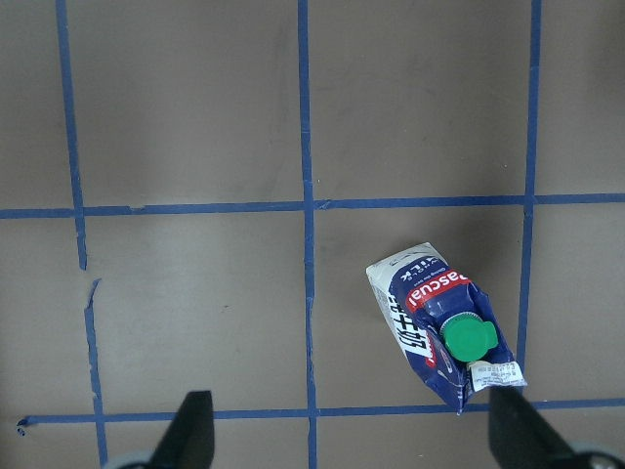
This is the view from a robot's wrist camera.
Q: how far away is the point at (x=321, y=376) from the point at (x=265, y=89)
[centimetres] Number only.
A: 32.2
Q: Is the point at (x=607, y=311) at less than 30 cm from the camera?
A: no
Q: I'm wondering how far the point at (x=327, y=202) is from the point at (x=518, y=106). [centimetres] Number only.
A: 22.4
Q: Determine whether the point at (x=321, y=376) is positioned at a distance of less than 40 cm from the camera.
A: no
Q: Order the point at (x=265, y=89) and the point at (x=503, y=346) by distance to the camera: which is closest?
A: point at (x=503, y=346)
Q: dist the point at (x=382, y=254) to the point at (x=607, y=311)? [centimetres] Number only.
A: 26.7
